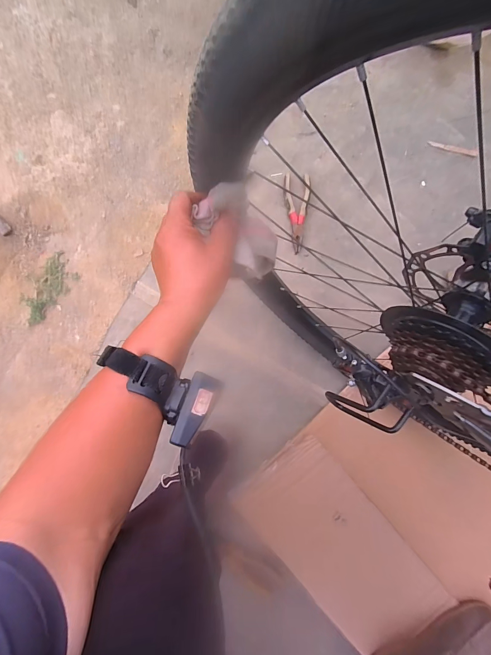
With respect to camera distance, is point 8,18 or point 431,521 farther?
point 8,18

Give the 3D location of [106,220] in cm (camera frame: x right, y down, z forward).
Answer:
(-29.8, -23.1, 68.5)

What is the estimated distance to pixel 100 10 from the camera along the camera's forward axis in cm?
73.0

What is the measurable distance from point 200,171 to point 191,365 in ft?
1.332

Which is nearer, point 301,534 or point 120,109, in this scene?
point 301,534

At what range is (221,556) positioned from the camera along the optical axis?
59.1 cm

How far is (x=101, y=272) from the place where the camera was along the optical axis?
0.672m

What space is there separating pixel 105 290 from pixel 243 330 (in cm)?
30.3

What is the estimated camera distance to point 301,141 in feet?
2.285

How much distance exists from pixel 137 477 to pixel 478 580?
2.347ft

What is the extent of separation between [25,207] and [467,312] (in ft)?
2.734

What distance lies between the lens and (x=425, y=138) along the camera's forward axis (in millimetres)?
688

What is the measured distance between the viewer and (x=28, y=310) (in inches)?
25.78

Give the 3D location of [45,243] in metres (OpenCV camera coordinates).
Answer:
(-0.442, -0.186, 0.705)

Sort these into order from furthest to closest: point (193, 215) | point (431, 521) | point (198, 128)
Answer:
point (431, 521) > point (193, 215) > point (198, 128)

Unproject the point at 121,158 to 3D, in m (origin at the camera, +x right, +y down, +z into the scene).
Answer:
(-0.271, -0.372, 0.700)

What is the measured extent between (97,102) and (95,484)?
804 mm

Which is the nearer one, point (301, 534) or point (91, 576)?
point (91, 576)

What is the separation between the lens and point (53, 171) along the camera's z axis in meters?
0.695

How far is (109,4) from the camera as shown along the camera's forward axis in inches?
28.69

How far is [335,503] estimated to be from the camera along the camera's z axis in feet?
1.997

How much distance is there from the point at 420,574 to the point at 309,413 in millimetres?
343

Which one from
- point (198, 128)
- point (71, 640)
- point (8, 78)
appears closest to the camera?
point (71, 640)
